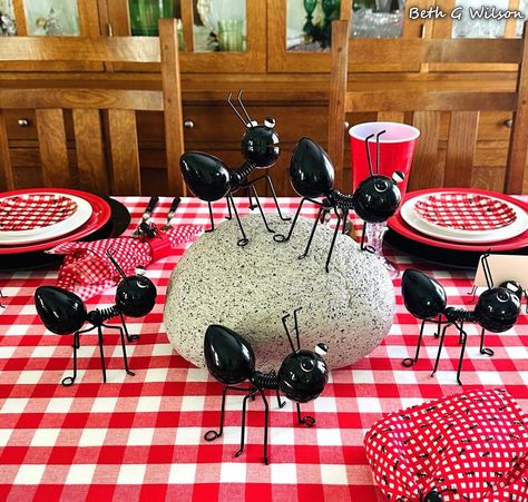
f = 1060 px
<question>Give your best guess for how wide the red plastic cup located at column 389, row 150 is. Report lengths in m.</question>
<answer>0.09</answer>
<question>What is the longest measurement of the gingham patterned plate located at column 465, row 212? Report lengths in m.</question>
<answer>0.15</answer>
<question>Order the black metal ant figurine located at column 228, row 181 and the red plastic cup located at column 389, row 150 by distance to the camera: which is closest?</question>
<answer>black metal ant figurine</answer>
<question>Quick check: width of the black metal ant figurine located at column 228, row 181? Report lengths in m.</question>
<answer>0.14</answer>
